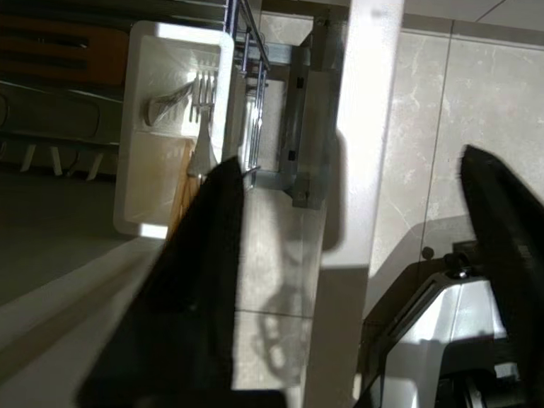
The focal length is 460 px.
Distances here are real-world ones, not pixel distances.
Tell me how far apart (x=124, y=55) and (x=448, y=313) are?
1.893 ft

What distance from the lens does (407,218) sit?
3.047 feet

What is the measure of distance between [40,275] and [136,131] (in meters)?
0.149

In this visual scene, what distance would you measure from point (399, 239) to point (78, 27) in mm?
731

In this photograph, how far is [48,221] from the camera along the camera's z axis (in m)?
0.362

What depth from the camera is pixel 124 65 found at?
373 mm

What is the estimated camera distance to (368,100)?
16.3 centimetres

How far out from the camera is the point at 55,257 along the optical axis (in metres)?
0.300

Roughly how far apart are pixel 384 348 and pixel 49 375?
23.13 inches

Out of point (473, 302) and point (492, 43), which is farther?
point (492, 43)

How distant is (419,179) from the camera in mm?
917

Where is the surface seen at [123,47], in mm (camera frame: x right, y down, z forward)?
(-117, -124, 373)

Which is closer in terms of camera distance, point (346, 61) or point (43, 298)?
point (346, 61)

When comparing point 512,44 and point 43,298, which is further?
point 512,44

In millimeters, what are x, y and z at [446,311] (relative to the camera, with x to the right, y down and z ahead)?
(267, 166, 692)

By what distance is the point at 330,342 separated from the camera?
171 millimetres

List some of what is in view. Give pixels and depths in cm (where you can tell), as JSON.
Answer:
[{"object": "wooden strip", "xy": [51, 51], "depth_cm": 36.9}, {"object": "chrome wire basket", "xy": [239, 14]}, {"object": "white caddy", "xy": [172, 126]}]

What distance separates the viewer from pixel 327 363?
172 millimetres
